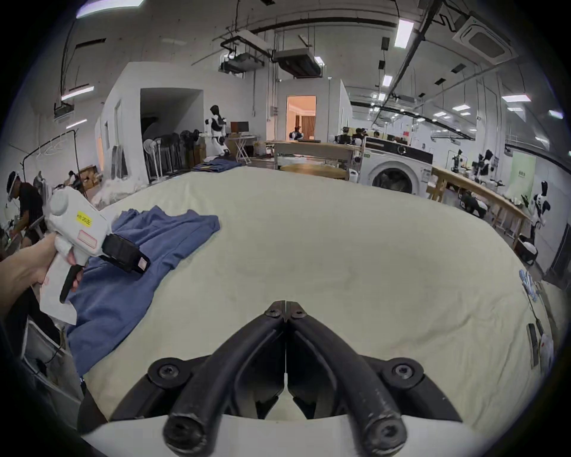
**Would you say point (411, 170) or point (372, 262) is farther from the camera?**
Point (411, 170).

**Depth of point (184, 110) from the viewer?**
372.5 centimeters.

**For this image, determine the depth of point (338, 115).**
479.1 centimeters.

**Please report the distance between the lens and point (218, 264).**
27.9 centimeters.

